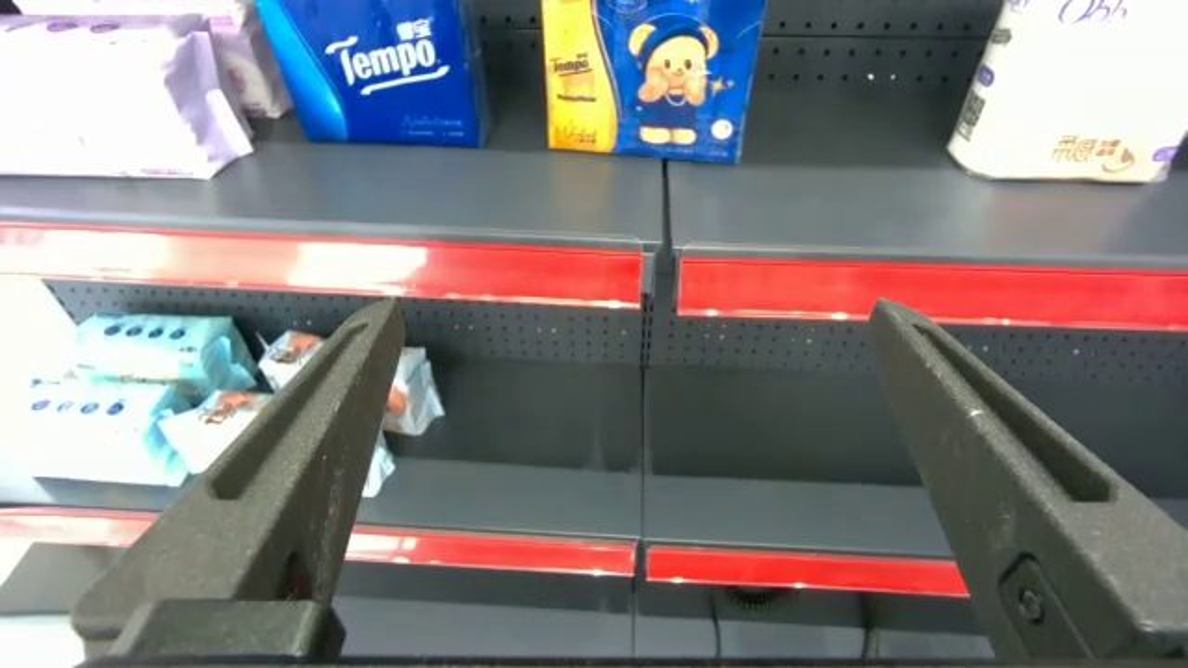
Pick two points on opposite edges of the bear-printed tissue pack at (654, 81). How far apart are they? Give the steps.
Real span ≈ 15.6 cm
Edges: (548, 81), (750, 81)
Span in pixels = 750 - 548 = 202 px
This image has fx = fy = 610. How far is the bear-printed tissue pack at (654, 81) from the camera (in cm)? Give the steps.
Depth = focal length · real span / span in pixels = 610 · 15.6 / 202 = 47.1 cm
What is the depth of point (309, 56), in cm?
48.3
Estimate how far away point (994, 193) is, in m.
0.472
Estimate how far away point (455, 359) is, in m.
0.925
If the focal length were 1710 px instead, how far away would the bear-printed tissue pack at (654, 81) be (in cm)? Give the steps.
Depth = focal length · real span / span in pixels = 1710 · 15.6 / 202 = 132.1 cm
